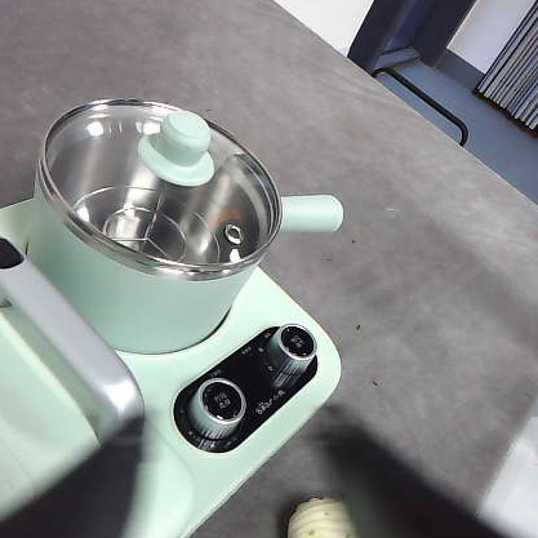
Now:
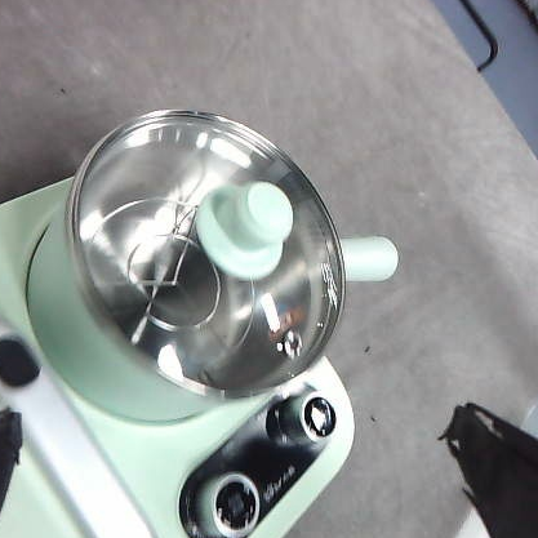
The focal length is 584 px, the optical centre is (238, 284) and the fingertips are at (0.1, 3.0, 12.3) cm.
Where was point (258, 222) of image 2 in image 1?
[181, 131]
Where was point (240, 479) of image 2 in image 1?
[225, 382]
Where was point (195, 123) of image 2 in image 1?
[130, 111]
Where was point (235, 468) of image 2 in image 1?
[220, 376]
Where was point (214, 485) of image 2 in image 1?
[200, 387]
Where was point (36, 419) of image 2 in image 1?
[21, 291]
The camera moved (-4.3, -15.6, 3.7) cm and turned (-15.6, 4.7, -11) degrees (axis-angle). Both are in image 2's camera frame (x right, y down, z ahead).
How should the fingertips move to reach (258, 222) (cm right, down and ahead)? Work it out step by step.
Match in image 1: (181, 131)
Lens distortion: small
Corrected for the turn = (181, 131) rotated by (15.6, -4.7, 11) degrees = (173, -73)
Shift in y = -73 − 222 = -295 px
Pixels from centre = -73 − 284 = -357 px
Depth = (focal length × move down − pixels from centre × move ahead) / shift = (584 × (-15.6) − (-357) × 3.7) / (-295) = (-9110.4 − (-1320.9)) / (-295) = -7789.5 / (-295) = 26.4 cm
Right of the camera = (x − centre x) × depth / focal length = (258 − 238) × 26.4 / 584 = 0.9 cm
Down from the camera = (y − centre y) × depth / focal length = (222 − 284) × 26.4 / 584 = -2.8 cm
Offset = (right, down, depth) − fingertips = (0.9, -2.8, 26.4) − (0.1, 3.0, 12.3) = (0.8, -5.8, 14.1) cm
Would the fingertips close on that exact spot? no
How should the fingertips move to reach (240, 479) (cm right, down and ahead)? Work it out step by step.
Match in image 1: (225, 382)
Lens distortion: small
Corrected for the turn = (225, 382) rotated by (15.6, -4.7, 11) degrees = (174, 214)
Shift in y = 214 − 479 = -265 px
Pixels from centre = 214 − 284 = -70 px
Depth = (focal length × move down − pixels from centre × move ahead) / shift = (584 × (-15.6) − (-70) × 3.7) / (-265) = (-9110.4 − (-259)) / (-265) = -8851.4 / (-265) = 33.4 cm
Right of the camera = (x − centre x) × depth / focal length = (240 − 238) × 33.4 / 584 = 0.1 cm
Down from the camera = (y − centre y) × depth / focal length = (479 − 284) × 33.4 / 584 = 11.2 cm
Offset = (right, down, depth) − fingertips = (0.1, 11.2, 33.4) − (0.1, 3.0, 12.3) = (0.0, 8.2, 21.1) cm
Would the fingertips close on that exact spot? no
